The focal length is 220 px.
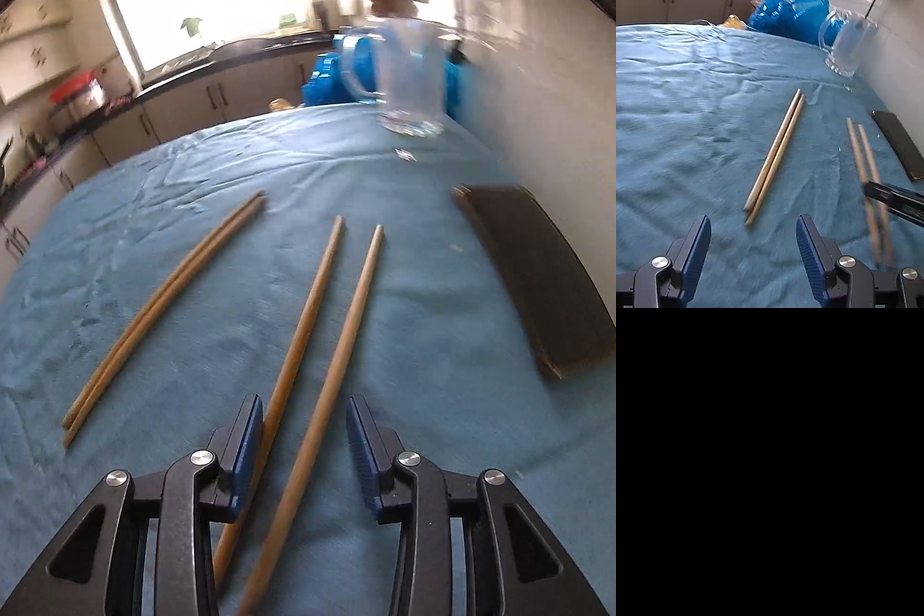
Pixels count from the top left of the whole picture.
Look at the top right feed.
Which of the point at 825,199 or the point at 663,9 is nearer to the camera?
the point at 825,199

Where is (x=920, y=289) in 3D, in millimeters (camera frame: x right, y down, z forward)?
(57, 48, 54)

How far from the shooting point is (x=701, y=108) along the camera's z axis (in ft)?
0.862

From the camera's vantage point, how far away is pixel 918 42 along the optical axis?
0.442 m

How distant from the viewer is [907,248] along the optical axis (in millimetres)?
225

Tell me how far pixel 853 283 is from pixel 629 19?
1587mm

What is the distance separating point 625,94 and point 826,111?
0.302 m

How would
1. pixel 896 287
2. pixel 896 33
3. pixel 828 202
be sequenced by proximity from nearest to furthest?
pixel 896 287
pixel 828 202
pixel 896 33

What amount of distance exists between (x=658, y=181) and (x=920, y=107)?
0.603 metres

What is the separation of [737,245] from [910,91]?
589 millimetres

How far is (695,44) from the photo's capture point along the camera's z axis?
1.210 feet

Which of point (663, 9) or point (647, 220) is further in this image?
point (663, 9)

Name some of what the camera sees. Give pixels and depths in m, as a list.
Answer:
- blue cloth (642, 125): 0.218 m

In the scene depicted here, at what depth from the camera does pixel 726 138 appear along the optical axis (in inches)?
9.62

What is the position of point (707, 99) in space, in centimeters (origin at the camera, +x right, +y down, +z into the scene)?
(-8.3, -7.3, 27.6)

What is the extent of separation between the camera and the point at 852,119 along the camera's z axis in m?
0.365

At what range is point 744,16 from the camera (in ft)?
4.030

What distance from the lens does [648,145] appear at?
0.671 feet
